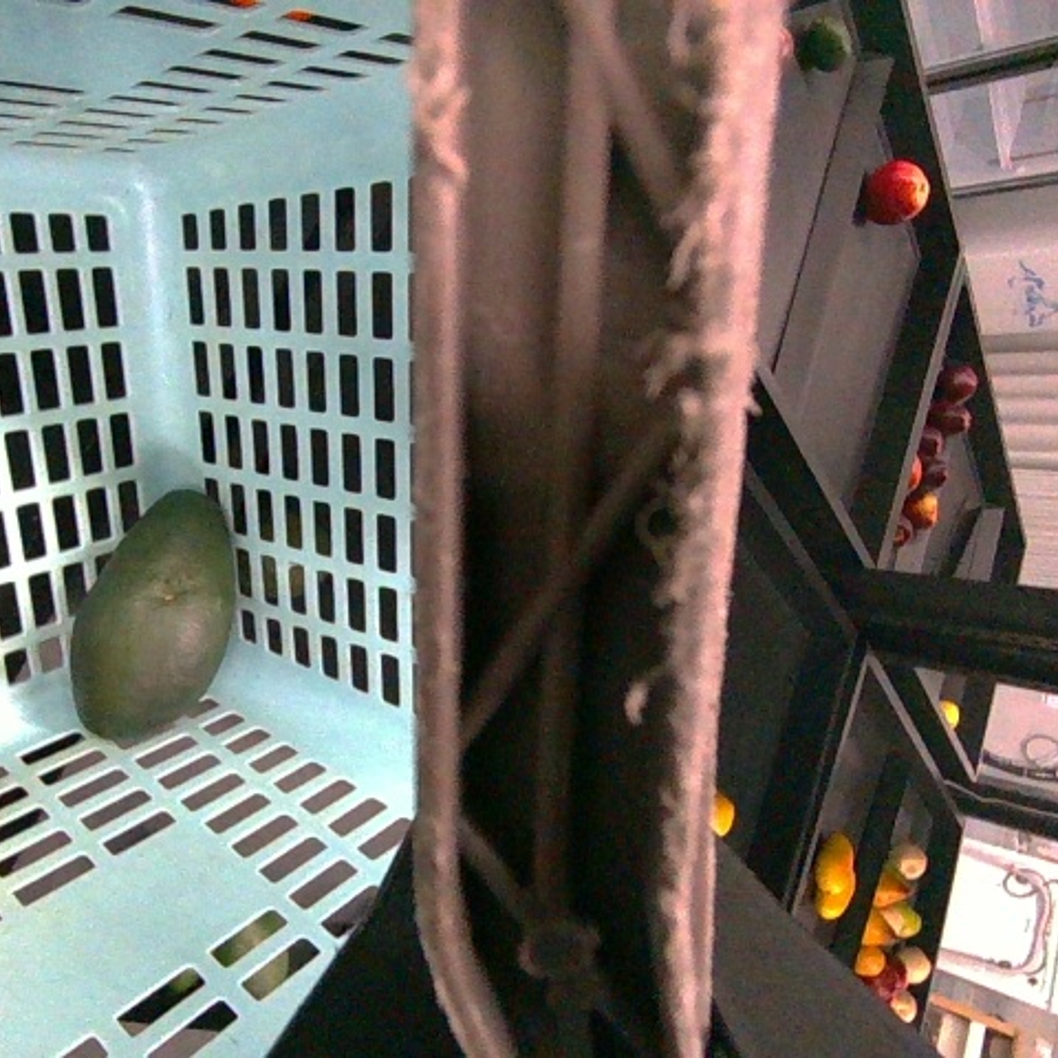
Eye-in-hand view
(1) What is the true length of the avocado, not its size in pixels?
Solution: Approximately 9.4 centimeters
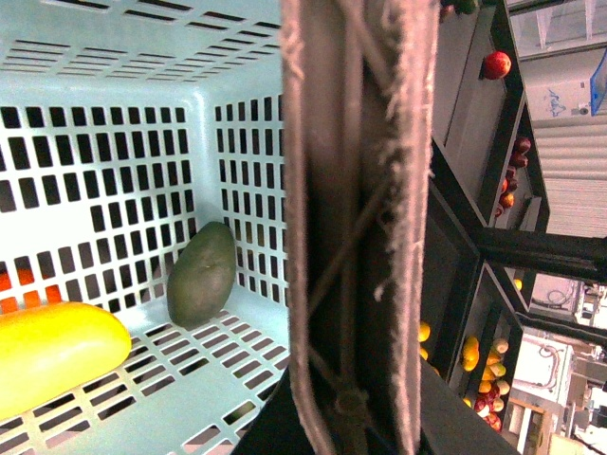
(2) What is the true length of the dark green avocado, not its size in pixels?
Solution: Approximately 9.6 centimeters
